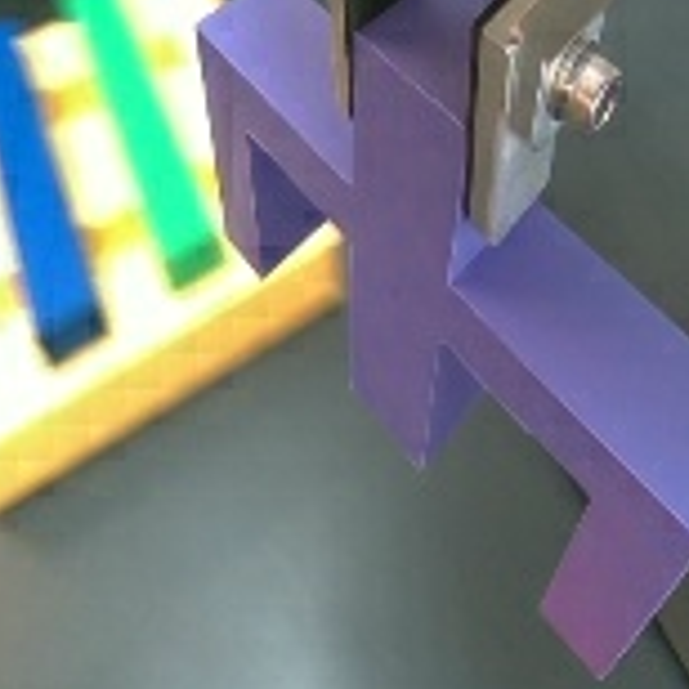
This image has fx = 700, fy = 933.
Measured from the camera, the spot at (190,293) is 411 mm away.
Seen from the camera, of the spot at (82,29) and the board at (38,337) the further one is the spot at (82,29).
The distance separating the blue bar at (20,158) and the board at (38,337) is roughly 96 mm.
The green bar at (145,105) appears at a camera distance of 438 mm.
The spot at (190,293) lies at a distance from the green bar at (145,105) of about 100 mm.
